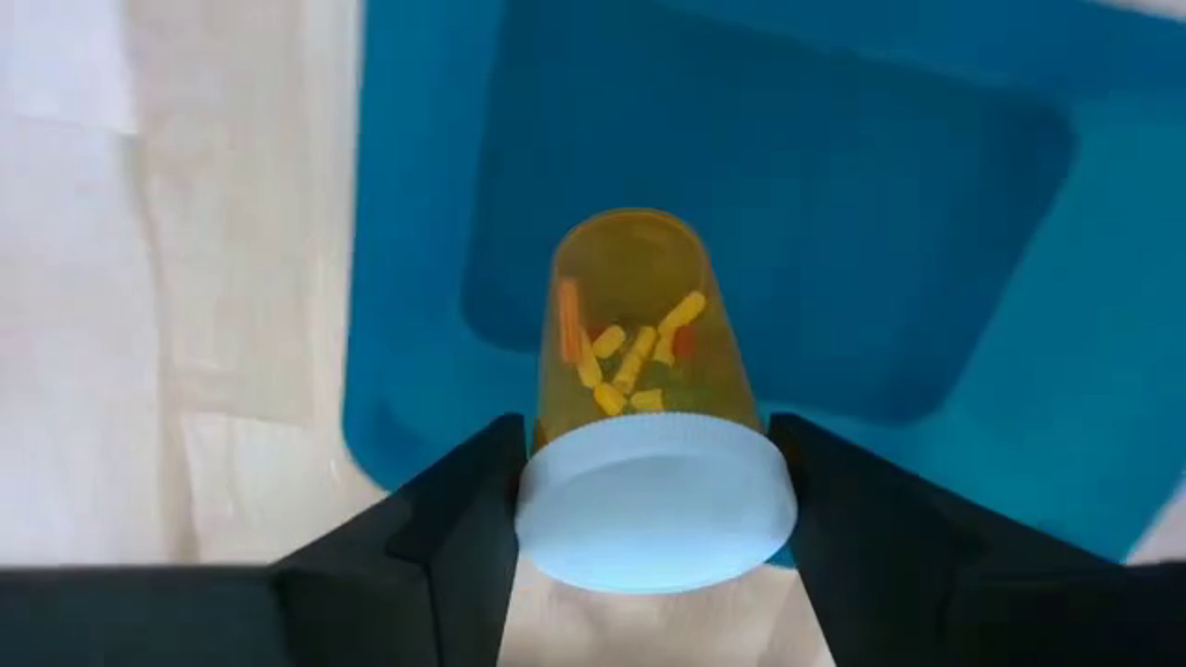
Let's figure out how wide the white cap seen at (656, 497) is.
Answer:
1.6 inches
